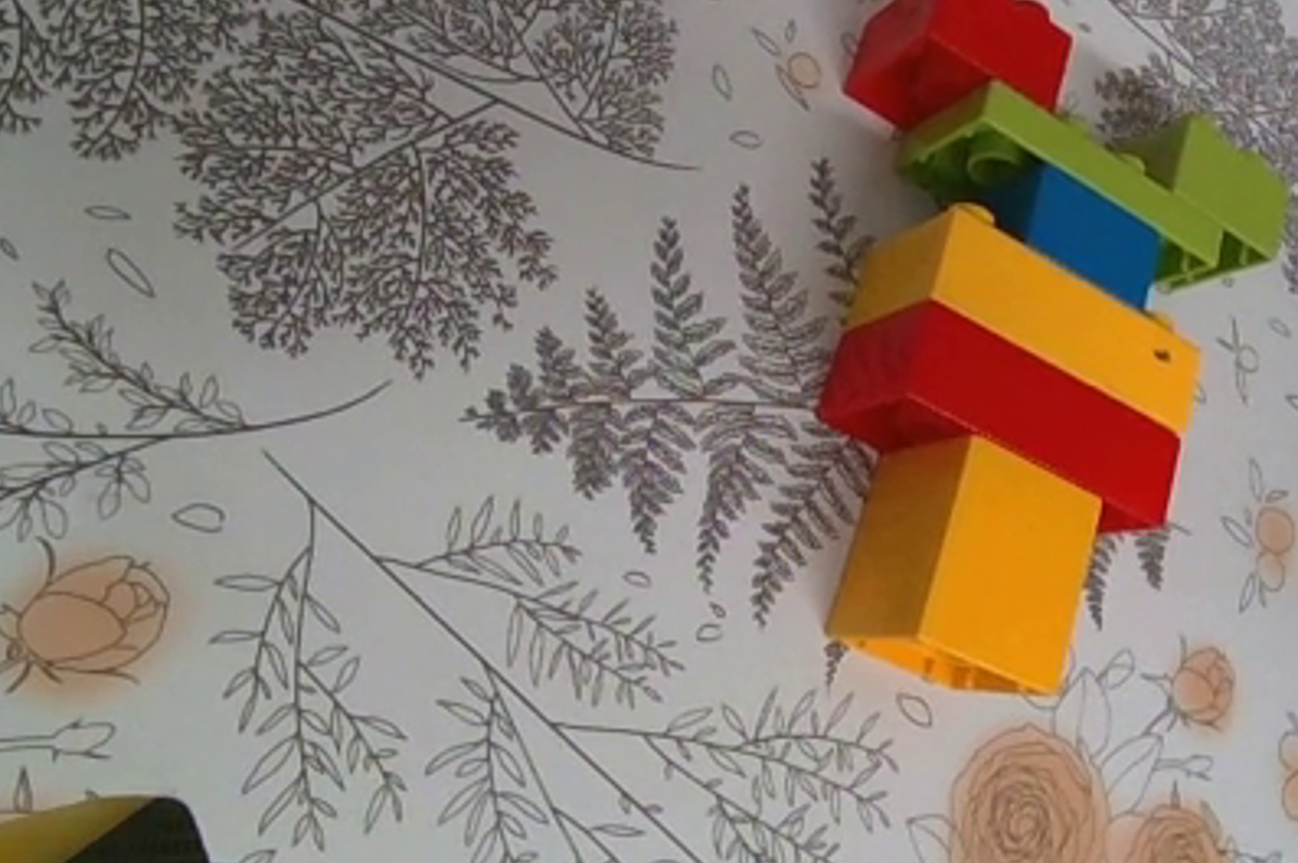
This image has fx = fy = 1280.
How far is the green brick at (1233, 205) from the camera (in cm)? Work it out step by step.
True size ≈ 3.5 cm
Endpoints: (1173, 125), (1271, 256)
Size in the image = sqrt((1271 - 1173)^2 + (256 - 125)^2) = 164 px
Distance = focal length * true size / size in the image = 1280 * 3.5 / 164 = 27.3 cm
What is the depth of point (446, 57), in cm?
22.4
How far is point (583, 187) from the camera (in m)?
0.233
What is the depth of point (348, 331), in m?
0.208
